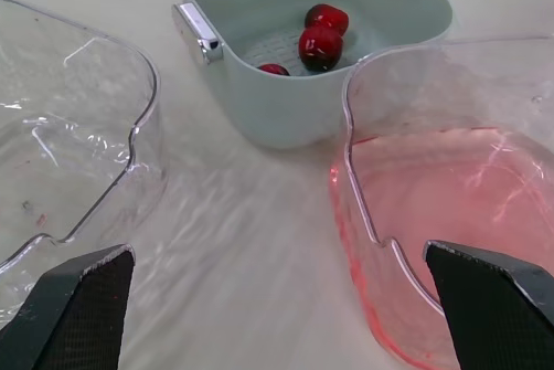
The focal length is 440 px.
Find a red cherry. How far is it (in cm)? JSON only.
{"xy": [321, 42], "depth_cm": 30.0}
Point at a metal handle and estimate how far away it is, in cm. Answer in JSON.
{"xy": [195, 31], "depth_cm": 24.4}
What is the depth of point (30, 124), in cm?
28.1
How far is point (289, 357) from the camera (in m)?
0.207
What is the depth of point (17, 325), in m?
0.063
